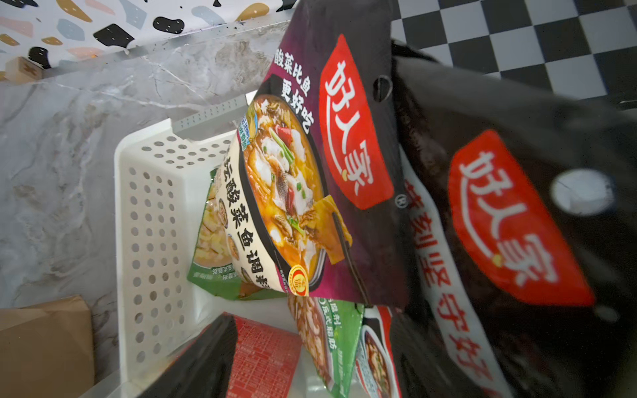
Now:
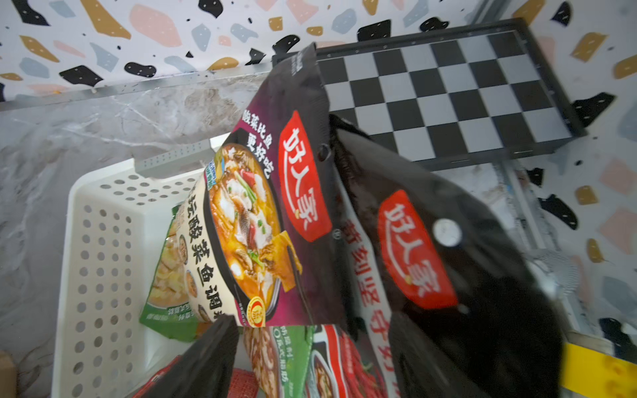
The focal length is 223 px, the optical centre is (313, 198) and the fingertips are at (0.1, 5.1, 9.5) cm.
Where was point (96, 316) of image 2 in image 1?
[149, 272]
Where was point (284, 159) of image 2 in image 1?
[326, 107]
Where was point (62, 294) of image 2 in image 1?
[118, 251]
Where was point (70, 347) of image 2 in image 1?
[130, 299]
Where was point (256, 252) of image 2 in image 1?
[296, 219]
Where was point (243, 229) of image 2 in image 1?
[280, 194]
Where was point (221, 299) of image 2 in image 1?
[262, 264]
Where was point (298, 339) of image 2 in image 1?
[347, 308]
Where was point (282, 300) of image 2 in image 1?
[328, 272]
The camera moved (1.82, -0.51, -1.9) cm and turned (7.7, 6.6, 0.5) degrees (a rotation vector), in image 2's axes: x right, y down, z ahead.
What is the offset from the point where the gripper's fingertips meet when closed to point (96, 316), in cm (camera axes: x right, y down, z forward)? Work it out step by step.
In image 1: (149, 272)
Lens distortion: small
Without the rotation = (149, 272) rotated by (-7.7, -6.6, -0.5) degrees = (94, 319)
Parallax in y = 319 - 316 = 3 px, too small to triangulate
Estimated depth ≈ 20.9 cm
Right of the camera ≈ -20.4 cm
Down from the camera ≈ 10.4 cm
From the fingertips = (right, down, depth) - fingertips = (-20.4, 10.4, 20.9) - (0.1, 5.1, 9.5) = (-20.5, 5.3, 11.4) cm
Between the fingers? no
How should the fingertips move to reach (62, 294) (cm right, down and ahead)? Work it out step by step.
In image 1: (118, 251)
Lens distortion: small
Without the rotation = (118, 251) rotated by (-7.7, -6.6, -0.5) degrees = (57, 295)
Parallax in x = 57 - 62 = -5 px, too small to triangulate
Estimated depth ≈ 19.0 cm
Right of the camera ≈ -21.5 cm
Down from the camera ≈ 7.7 cm
From the fingertips = (right, down, depth) - fingertips = (-21.5, 7.7, 19.0) - (0.1, 5.1, 9.5) = (-21.6, 2.6, 9.5) cm
Between the fingers? no
